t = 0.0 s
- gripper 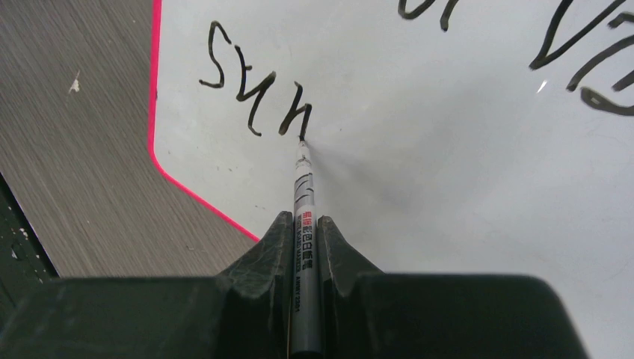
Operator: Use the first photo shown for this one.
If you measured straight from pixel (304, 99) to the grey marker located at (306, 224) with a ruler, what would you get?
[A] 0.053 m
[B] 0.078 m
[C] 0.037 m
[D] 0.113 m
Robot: B
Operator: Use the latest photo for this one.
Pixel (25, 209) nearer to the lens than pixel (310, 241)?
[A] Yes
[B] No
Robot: B
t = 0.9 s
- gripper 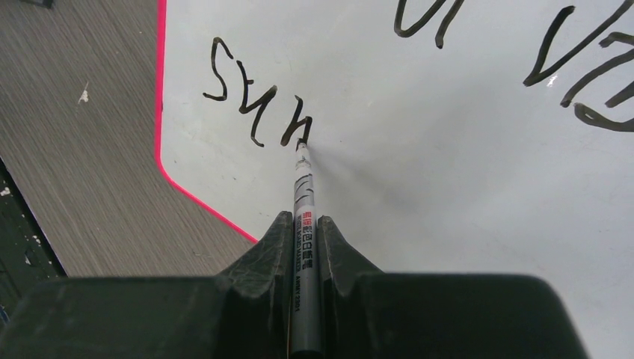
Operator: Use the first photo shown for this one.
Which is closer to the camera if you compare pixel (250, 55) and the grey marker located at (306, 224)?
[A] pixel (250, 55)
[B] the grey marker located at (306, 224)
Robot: B
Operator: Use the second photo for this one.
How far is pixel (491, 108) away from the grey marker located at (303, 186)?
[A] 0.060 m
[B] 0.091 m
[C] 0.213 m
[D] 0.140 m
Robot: B
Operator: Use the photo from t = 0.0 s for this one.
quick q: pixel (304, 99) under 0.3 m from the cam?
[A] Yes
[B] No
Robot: A
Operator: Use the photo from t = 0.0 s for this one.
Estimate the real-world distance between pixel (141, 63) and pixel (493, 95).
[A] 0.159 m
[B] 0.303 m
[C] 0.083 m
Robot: B
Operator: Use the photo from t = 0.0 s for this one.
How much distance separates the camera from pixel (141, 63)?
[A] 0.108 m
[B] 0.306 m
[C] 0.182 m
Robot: B
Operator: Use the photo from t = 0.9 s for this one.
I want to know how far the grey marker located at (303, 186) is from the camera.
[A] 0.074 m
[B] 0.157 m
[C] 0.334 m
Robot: B
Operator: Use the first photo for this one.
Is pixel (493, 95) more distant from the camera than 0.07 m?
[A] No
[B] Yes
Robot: B
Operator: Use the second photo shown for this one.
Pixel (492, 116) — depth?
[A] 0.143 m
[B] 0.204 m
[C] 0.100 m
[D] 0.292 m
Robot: A
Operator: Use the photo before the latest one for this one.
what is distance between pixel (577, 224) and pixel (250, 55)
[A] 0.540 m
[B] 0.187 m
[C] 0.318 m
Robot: B
